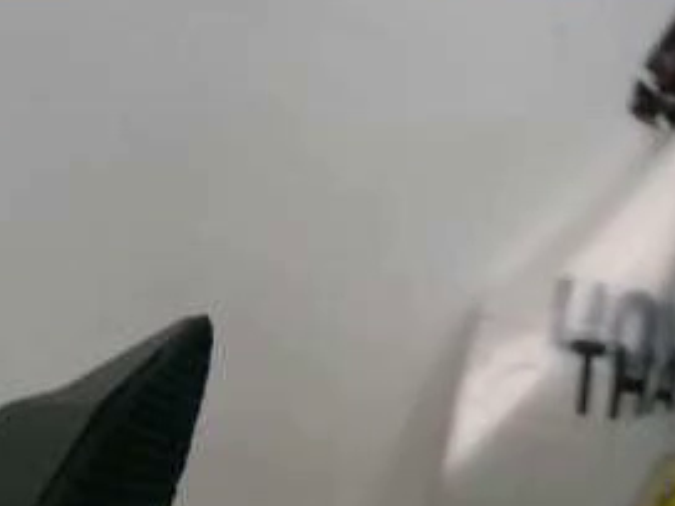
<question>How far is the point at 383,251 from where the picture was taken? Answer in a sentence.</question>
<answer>The photo places the point at 383,251 at a depth of 428 mm.</answer>
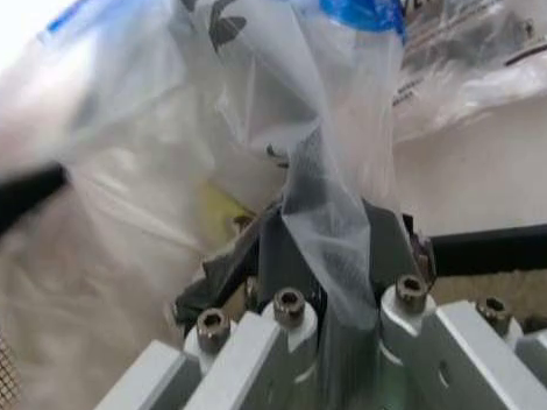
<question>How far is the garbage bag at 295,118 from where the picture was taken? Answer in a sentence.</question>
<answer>The photo places the garbage bag at 295,118 at a depth of 128 mm.</answer>
